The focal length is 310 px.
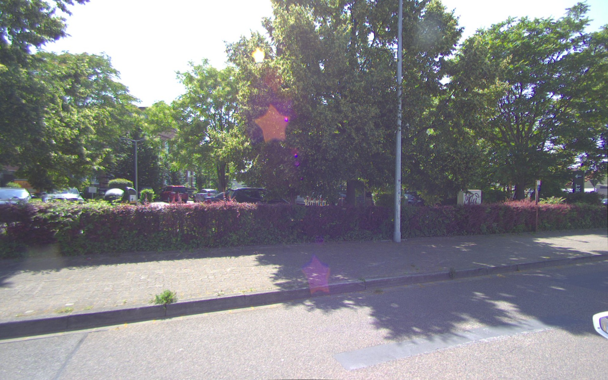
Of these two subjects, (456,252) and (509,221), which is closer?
(456,252)

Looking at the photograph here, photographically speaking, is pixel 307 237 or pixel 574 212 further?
pixel 574 212

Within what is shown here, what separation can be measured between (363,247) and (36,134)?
7956 mm

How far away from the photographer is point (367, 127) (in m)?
8.88

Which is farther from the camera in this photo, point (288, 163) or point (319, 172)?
point (319, 172)

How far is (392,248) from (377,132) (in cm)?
319

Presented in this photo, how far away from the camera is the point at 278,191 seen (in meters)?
11.0

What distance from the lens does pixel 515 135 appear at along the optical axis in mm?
21344

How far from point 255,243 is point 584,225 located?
1566 cm

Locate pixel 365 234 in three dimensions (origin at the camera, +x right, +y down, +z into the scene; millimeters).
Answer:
(1709, 1177, 8972)

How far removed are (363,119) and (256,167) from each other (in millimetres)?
3656

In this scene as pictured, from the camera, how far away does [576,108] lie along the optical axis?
56.5ft

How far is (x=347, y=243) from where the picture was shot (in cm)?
812

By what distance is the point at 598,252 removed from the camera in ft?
27.9

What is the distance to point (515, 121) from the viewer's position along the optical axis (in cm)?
2116

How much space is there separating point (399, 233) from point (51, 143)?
32.4 ft

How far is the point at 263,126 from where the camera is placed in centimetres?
869

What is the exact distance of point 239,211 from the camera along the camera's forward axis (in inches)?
291

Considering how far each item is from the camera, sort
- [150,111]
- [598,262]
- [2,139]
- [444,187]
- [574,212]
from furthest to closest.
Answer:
[150,111] > [574,212] > [444,187] > [598,262] > [2,139]

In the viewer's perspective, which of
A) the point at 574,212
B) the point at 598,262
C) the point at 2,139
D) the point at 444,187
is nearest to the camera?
the point at 2,139

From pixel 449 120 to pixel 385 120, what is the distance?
116 inches

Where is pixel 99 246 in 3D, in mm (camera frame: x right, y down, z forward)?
(-4174, 1055, 6280)

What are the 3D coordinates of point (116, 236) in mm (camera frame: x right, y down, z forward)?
(-3910, 877, 6408)
